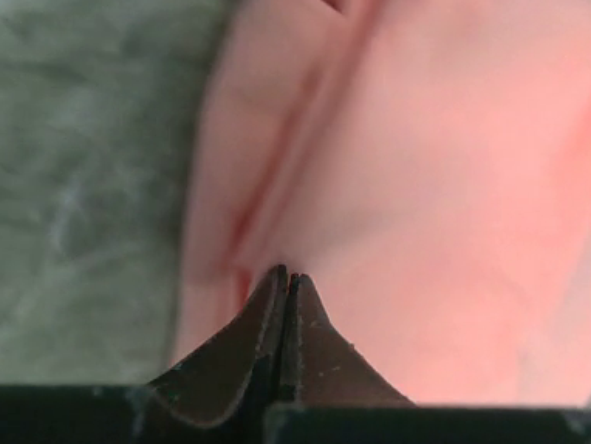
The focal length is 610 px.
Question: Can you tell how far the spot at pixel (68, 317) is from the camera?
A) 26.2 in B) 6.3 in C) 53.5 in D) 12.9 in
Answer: B)

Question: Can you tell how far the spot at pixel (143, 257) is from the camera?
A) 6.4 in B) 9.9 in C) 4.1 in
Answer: A)

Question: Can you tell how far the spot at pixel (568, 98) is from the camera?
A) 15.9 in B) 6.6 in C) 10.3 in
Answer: B)

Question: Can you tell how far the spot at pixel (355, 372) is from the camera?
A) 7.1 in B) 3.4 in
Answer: B)

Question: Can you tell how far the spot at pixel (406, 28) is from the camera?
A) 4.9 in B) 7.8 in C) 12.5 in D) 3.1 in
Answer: A)

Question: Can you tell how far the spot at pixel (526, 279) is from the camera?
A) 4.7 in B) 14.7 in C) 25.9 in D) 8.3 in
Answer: D)

